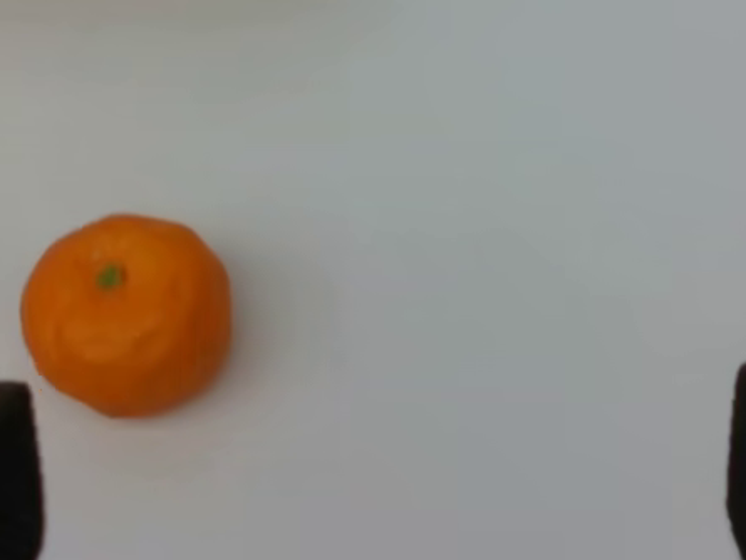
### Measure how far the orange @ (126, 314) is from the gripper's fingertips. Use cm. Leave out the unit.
23.5

